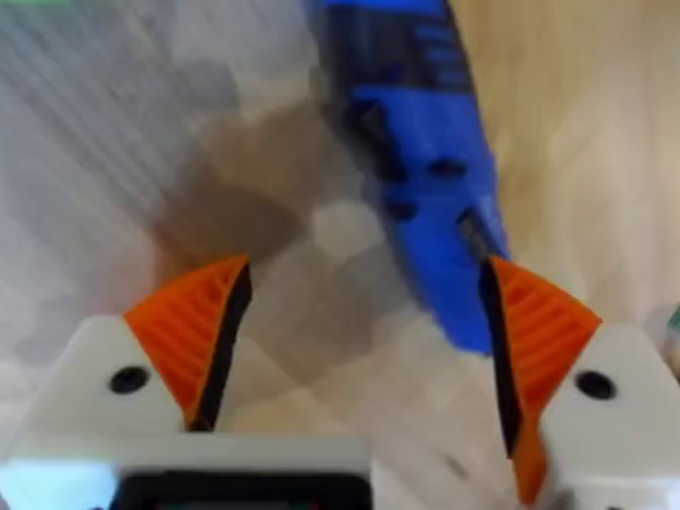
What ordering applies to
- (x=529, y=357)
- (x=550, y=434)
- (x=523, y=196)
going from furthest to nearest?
(x=523, y=196), (x=529, y=357), (x=550, y=434)

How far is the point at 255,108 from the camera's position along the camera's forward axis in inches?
7.18

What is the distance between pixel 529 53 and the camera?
0.809ft

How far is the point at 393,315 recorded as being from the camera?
0.263 meters

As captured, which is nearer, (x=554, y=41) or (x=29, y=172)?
(x=29, y=172)

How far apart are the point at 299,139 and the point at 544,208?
0.564ft

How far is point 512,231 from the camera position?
29.2cm

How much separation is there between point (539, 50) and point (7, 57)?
22.1 centimetres

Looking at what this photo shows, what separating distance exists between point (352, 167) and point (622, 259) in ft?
0.863

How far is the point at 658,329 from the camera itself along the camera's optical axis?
0.464 metres

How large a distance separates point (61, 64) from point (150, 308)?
7.8 cm

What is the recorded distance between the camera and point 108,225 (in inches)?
6.71

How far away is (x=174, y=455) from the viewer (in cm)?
11.8

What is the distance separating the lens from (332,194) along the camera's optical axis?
214 millimetres

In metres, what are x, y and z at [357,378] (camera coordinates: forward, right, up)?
(0.267, 0.009, -0.064)

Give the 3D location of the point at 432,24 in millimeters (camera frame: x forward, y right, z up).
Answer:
(165, 30, 74)
